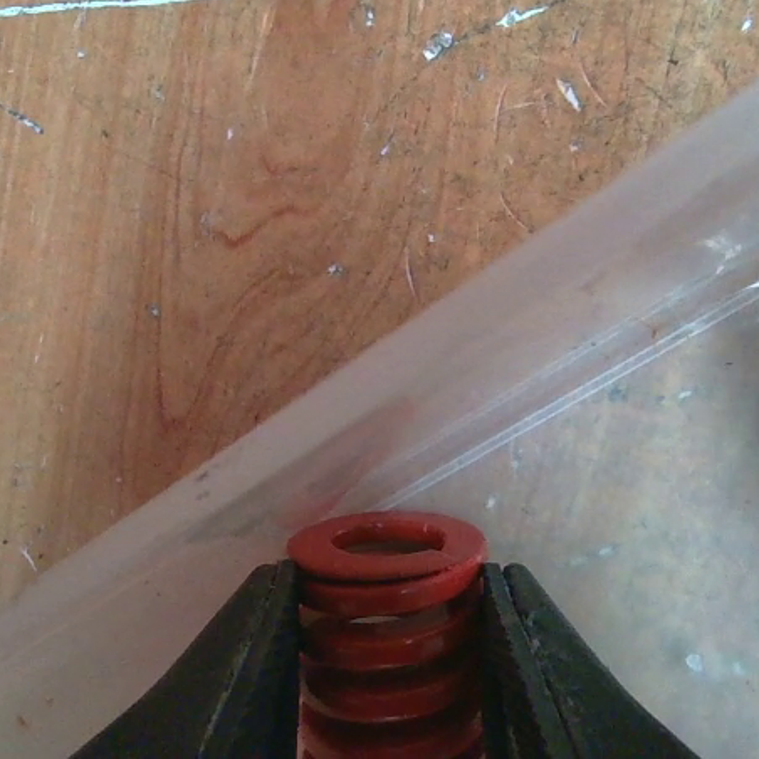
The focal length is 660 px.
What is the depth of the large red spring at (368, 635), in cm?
8.8
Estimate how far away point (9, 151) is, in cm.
14.9
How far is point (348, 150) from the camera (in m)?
0.116
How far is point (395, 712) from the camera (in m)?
0.082
